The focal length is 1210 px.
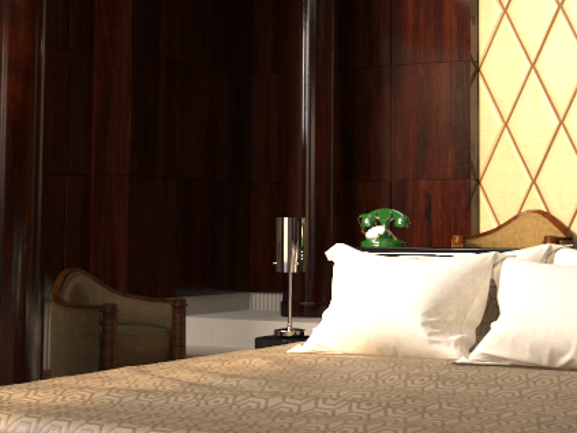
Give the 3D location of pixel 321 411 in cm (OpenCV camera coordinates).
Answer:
(6, 36, 226)

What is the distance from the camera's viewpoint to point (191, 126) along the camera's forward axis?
6.37 metres

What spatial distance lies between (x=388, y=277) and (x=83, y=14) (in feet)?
10.8

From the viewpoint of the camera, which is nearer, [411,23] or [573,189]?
[573,189]

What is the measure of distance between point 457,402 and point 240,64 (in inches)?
180

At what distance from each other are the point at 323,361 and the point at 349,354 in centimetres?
32

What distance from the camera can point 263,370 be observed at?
2924 mm

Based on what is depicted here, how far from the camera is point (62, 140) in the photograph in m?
5.88

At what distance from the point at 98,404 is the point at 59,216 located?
11.8 ft

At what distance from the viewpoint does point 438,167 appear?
6.21 metres

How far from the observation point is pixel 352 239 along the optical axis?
255 inches

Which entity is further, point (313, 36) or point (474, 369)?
point (313, 36)

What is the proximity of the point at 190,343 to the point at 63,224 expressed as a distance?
902 mm

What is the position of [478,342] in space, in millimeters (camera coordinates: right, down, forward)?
(499, 329, 3180)

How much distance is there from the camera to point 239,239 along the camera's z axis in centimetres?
674

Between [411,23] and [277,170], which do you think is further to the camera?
[277,170]

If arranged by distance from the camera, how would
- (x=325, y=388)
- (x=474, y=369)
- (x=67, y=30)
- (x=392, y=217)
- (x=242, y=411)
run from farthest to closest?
(x=67, y=30)
(x=392, y=217)
(x=474, y=369)
(x=325, y=388)
(x=242, y=411)

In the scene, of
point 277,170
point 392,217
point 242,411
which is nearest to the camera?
point 242,411

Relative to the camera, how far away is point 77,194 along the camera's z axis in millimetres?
5977

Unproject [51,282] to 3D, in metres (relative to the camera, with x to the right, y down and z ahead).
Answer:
(-1.12, 0.31, 5.84)

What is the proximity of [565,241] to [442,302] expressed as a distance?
2555 mm

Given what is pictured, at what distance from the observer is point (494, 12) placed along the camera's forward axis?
615cm

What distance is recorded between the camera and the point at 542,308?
2910mm
